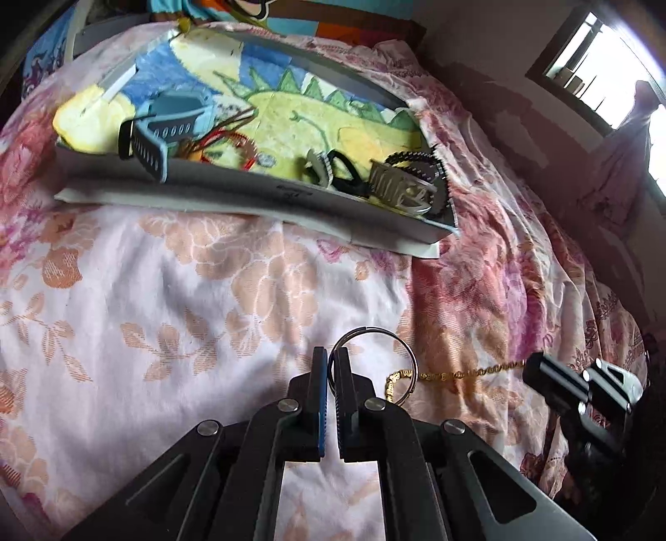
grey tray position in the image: [250, 189]
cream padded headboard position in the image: Cream padded headboard not visible.
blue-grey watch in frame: True.
